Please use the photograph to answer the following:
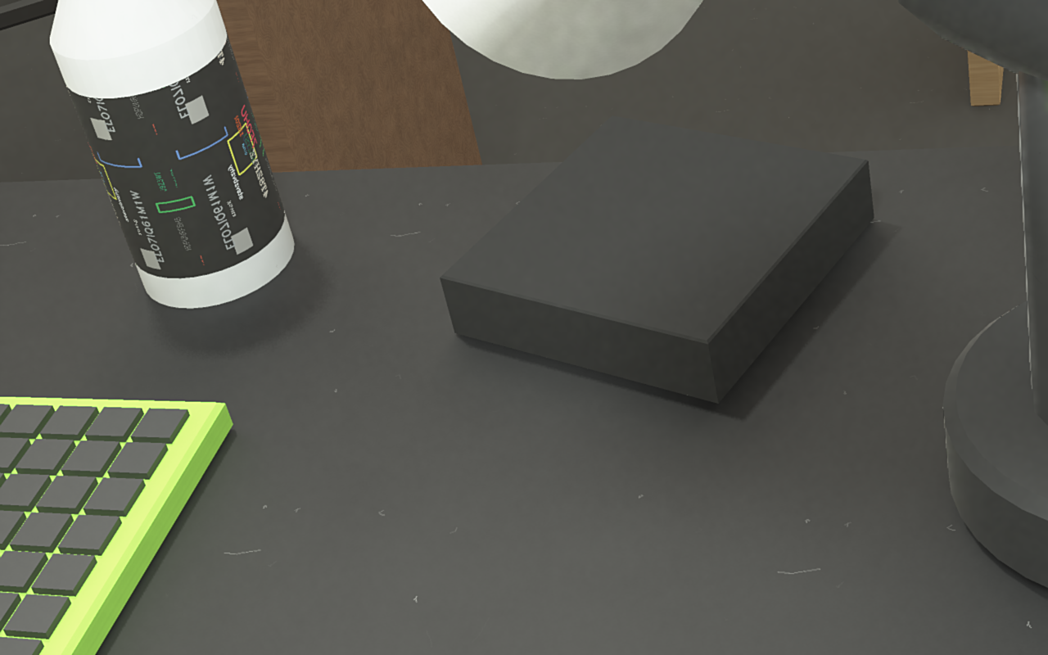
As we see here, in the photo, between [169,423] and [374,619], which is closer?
[374,619]

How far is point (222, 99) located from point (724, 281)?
212 mm

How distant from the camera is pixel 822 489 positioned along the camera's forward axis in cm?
59.4

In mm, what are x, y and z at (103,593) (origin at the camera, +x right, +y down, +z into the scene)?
(-137, 87, 602)

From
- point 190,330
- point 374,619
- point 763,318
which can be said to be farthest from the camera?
point 190,330

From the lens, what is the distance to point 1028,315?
21.29 inches

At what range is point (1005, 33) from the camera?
0.463 metres

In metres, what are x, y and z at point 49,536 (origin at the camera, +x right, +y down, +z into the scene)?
(-0.161, 0.071, 0.625)

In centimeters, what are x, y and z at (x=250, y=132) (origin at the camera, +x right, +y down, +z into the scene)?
(-10.9, -7.8, 73.6)

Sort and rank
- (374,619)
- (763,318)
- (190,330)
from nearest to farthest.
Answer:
1. (374,619)
2. (763,318)
3. (190,330)

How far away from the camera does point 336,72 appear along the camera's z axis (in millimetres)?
1959

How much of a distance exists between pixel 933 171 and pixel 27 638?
0.384 meters

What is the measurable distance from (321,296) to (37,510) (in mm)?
153

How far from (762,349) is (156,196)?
24.5 cm

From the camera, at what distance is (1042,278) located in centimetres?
51.3

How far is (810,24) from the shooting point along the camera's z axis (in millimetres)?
2833

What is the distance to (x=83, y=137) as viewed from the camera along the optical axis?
3.012 meters

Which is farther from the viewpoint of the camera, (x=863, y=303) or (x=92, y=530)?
(x=863, y=303)

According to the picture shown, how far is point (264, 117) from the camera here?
1.833m

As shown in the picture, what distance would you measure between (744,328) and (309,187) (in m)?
0.251

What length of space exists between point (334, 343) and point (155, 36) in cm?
13.4

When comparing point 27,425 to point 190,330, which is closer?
point 27,425

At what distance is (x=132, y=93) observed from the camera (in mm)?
696
